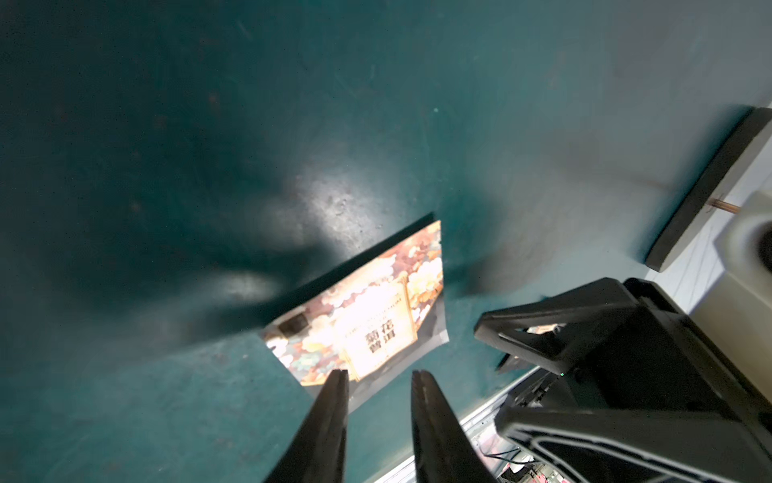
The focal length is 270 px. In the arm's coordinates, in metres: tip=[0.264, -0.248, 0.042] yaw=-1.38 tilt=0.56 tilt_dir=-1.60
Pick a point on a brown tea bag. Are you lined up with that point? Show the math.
Brown tea bag: pixel (367, 318)
Spot straight below the gripper: (344, 322)
Gap right in the image ≈ 0.011 m
Gap up in the image ≈ -0.004 m
Image right, in the arm's axes = (cos(yaw), sin(yaw)) = (cos(-1.38), sin(-1.38)) = (0.190, -0.982)
Image up, in the arm's axes = (-sin(yaw), cos(yaw)) = (0.982, 0.190)
Move = gap right * image right + gap up * image up = 0.011 * (0.190, -0.982) + (-0.004) * (0.982, 0.190) = (-0.002, -0.012) m
Target = tip + move = (0.264, -0.248) + (-0.002, -0.012) = (0.262, -0.260) m
Length of the move = sqrt((-0.002)^2 + (-0.012)^2) = 0.012 m
Lined up (within 0.02 m)? 0.012 < 0.02, so yes
